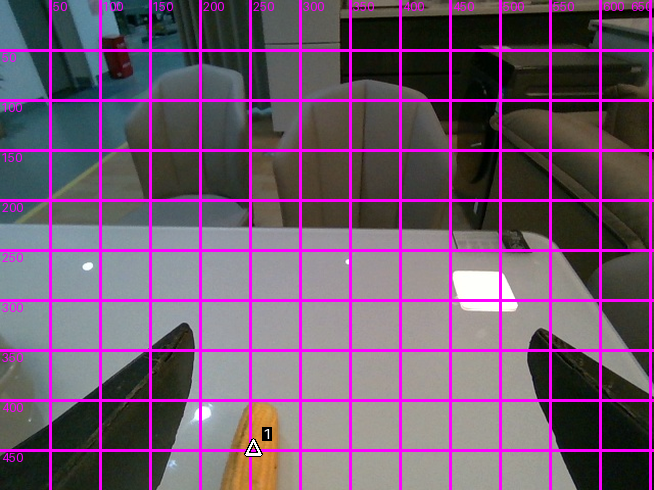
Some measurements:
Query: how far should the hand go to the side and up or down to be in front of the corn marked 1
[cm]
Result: 7.5 to the left, 26.9 down
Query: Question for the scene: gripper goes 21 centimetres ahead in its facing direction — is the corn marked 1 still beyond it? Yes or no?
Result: no
